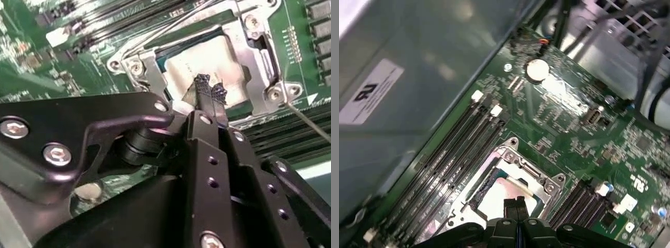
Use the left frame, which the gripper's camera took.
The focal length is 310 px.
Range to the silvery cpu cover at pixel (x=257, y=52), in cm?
15.9
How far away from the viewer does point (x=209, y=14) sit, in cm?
16.0
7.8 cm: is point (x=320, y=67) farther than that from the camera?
Yes.
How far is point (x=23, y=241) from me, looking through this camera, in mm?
65
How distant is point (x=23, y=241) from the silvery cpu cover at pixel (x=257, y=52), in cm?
13.8
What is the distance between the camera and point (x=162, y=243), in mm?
67
